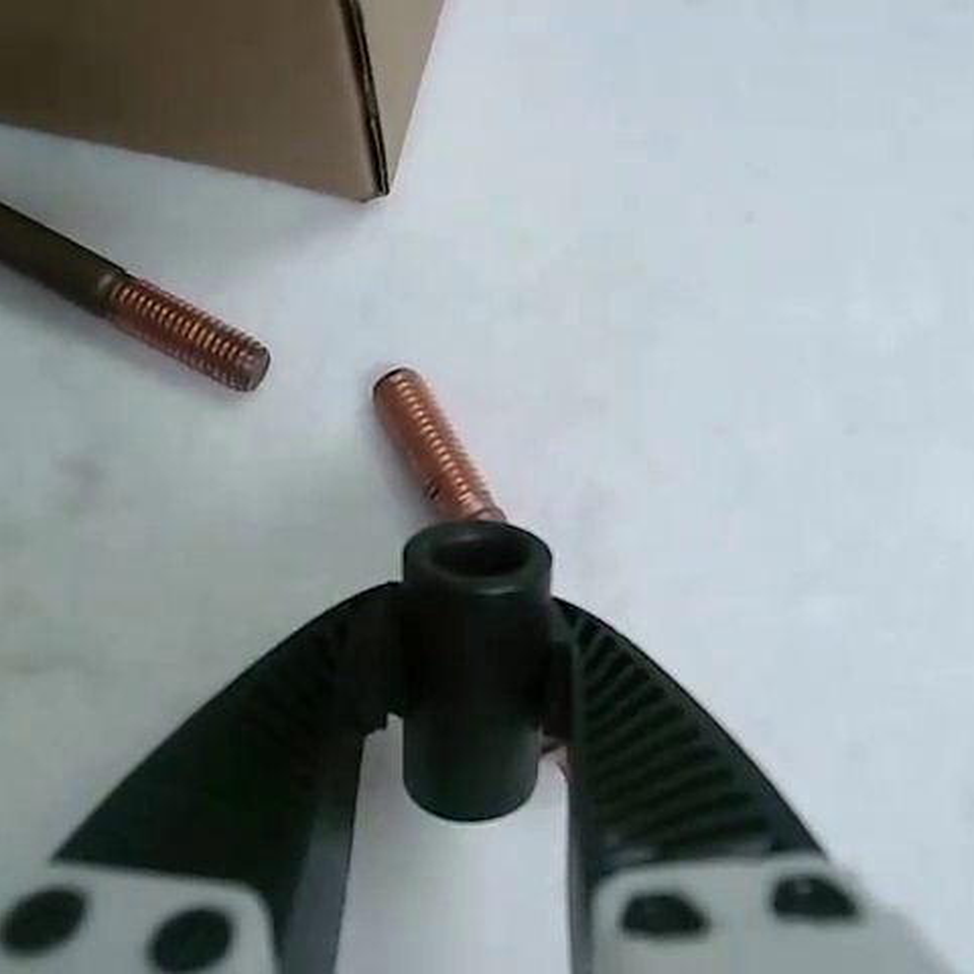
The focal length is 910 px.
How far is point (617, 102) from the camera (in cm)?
17.7
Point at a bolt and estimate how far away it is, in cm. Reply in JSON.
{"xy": [435, 443], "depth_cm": 15.3}
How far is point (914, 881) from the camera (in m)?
0.146
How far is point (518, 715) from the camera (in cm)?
12.4
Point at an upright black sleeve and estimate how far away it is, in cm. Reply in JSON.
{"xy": [477, 680], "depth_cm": 12.0}
